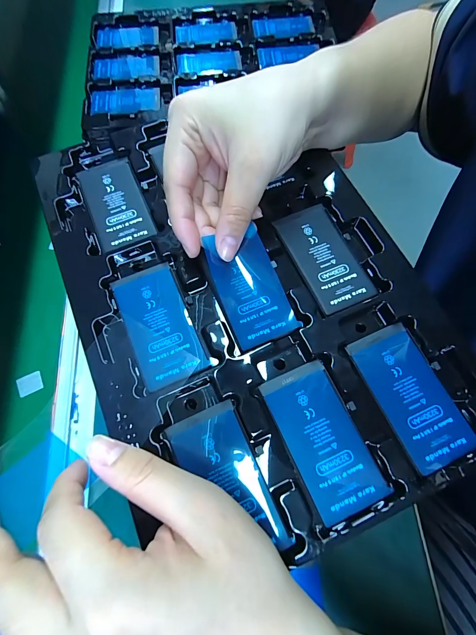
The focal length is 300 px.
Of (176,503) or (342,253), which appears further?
(342,253)

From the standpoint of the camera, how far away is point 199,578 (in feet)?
0.341

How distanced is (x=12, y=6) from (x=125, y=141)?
69.2cm

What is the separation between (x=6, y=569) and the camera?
10.9 centimetres

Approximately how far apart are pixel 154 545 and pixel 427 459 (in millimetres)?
155

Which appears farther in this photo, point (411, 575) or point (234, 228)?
point (411, 575)

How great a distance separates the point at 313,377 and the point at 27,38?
0.926 m

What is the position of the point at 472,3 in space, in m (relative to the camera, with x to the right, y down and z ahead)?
(0.169, -0.227, 0.226)

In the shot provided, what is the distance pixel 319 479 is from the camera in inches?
6.57

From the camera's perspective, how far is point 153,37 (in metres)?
0.437

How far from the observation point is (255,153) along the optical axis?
0.171 m

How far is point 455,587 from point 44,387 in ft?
1.676

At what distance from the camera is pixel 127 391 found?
181 millimetres

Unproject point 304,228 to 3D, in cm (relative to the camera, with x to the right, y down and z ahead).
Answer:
(5.0, -6.7, 22.9)

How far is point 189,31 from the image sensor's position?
1.393 ft

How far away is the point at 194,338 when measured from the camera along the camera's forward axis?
0.655 feet

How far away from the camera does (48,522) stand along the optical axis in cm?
11.3

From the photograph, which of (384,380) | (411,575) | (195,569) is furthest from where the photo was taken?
(411,575)

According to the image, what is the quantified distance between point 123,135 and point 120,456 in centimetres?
24.9

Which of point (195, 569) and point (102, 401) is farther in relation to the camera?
point (102, 401)

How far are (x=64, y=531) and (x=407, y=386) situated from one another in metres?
0.193

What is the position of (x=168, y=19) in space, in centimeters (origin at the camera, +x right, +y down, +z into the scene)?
(-9.7, -41.4, 43.2)

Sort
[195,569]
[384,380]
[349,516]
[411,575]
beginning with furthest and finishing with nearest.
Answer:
[411,575]
[384,380]
[349,516]
[195,569]
